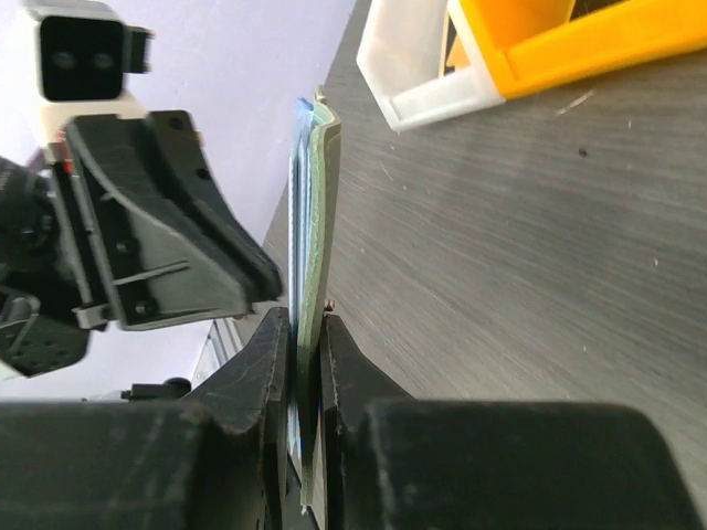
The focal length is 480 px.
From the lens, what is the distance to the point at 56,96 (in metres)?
0.22

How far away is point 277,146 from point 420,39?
0.38m

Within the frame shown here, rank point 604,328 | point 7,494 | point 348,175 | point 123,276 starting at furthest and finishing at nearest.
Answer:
point 348,175, point 604,328, point 123,276, point 7,494

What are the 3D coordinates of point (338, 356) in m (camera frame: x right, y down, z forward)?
(-0.003, 0.019, 0.102)

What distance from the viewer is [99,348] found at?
2.429ft

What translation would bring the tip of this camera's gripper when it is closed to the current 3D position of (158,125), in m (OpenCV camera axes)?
(-0.079, -0.085, 0.075)

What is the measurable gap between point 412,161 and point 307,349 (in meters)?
0.34

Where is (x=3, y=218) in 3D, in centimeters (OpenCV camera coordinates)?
(-19.2, -2.6, 24.6)

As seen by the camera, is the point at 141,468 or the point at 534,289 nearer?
the point at 141,468

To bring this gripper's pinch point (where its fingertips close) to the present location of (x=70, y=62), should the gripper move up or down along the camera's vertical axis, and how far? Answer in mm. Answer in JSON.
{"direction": "up", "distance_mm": 113}

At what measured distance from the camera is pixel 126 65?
0.23m

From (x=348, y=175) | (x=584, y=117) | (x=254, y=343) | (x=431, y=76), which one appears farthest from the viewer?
(x=348, y=175)

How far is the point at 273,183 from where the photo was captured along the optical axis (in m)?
0.75

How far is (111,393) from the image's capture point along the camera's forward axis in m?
0.77

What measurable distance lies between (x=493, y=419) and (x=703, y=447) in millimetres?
219

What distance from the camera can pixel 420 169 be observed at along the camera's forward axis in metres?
0.41

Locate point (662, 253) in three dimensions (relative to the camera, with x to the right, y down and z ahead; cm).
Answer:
(14.3, -0.5, 23.2)

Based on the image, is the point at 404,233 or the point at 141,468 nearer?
the point at 141,468

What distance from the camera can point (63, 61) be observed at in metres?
0.21

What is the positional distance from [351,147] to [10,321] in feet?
1.20

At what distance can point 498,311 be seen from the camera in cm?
30.3

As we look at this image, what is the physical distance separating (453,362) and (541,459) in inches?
11.85

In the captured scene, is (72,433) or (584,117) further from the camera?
(584,117)

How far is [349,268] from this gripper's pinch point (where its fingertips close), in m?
0.32

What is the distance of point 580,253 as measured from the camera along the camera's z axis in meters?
0.27

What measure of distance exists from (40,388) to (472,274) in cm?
72.3

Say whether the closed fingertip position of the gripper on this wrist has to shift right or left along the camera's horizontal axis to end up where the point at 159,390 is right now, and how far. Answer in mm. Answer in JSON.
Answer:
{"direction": "left", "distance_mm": 197}
